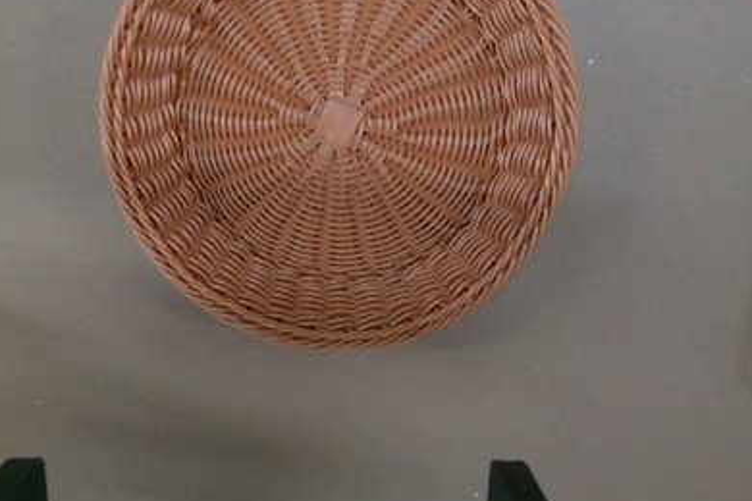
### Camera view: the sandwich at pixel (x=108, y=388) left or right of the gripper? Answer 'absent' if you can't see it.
absent

